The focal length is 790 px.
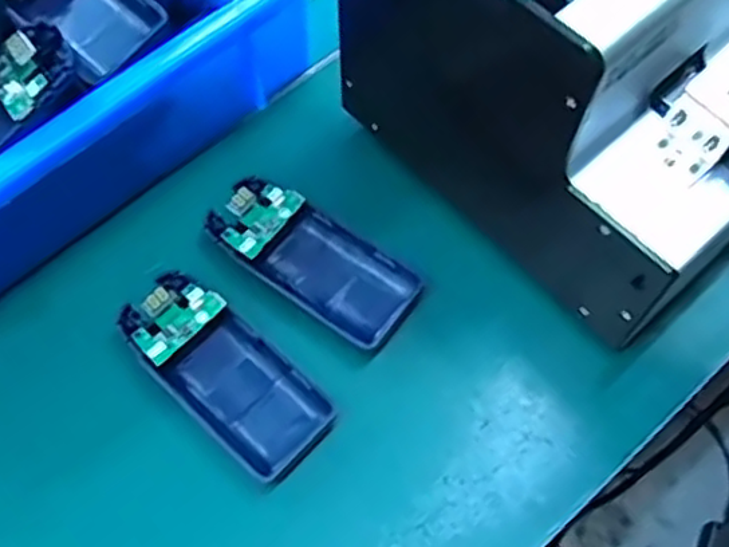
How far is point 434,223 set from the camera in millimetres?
376

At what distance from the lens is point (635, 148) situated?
31.4cm

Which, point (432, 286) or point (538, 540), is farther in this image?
point (432, 286)

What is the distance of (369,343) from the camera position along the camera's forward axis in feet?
1.126

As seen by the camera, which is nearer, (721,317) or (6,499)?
(6,499)

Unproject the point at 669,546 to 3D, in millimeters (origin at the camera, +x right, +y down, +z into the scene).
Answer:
(391, 350, 1029)

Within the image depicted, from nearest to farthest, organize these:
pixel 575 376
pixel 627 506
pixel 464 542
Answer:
1. pixel 464 542
2. pixel 575 376
3. pixel 627 506

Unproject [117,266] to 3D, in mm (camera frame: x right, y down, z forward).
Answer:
(-120, -4, 380)

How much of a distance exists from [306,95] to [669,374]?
8.99 inches

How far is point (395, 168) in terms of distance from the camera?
38.9 centimetres

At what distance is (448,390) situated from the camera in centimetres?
34.3

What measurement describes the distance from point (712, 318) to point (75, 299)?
297 mm

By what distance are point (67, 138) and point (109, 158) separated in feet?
0.146

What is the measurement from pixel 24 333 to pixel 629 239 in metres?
0.270

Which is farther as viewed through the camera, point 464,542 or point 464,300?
point 464,300

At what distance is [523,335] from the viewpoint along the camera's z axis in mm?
357

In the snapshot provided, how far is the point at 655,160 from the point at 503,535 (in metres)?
0.160

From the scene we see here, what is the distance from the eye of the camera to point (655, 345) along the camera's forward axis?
0.366 m

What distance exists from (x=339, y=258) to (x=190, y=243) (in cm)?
7.4

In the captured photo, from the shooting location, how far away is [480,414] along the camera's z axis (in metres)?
0.340

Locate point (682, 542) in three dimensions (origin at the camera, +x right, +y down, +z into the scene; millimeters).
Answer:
(409, 346, 1032)

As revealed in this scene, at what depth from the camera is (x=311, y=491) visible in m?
0.330

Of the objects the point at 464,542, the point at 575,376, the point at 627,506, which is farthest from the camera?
the point at 627,506
